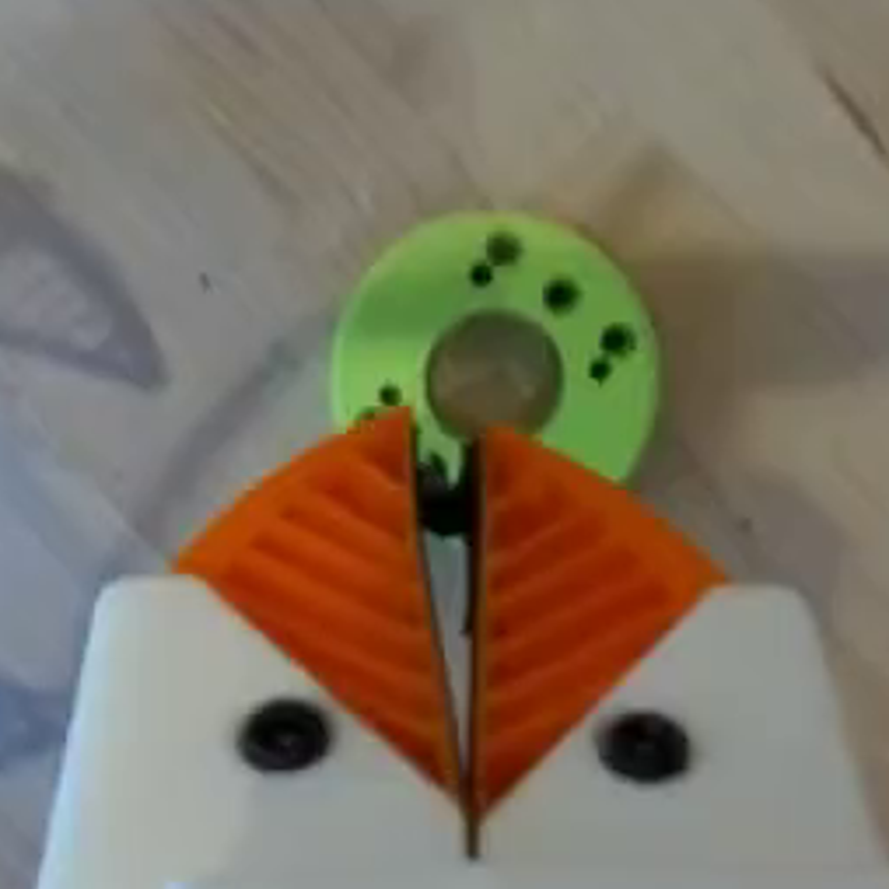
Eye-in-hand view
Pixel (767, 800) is 10.2 in above the table.
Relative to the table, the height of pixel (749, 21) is 0.0 in.
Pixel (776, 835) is 10.3 in above the table.
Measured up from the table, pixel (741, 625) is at 9.5 in.
